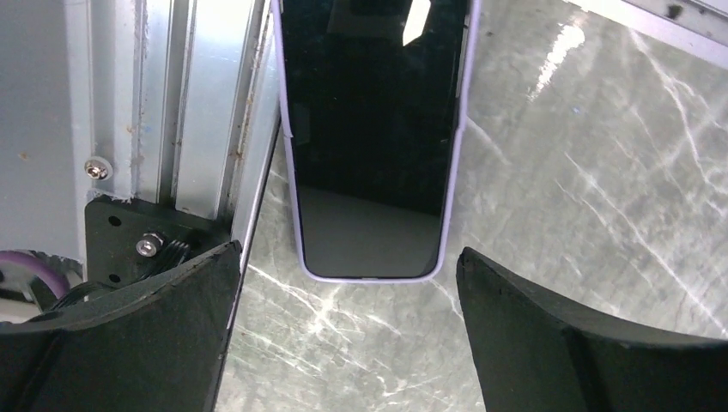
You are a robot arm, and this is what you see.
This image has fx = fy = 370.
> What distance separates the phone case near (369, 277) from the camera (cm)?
approximately 20.0 cm
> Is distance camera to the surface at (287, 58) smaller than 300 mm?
yes
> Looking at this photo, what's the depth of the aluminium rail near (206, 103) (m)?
approximately 0.161 m
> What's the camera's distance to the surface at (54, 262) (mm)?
approximately 206 mm
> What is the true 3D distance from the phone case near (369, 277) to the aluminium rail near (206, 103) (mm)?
approximately 117 mm
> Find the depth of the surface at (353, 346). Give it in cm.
approximately 24.5 cm
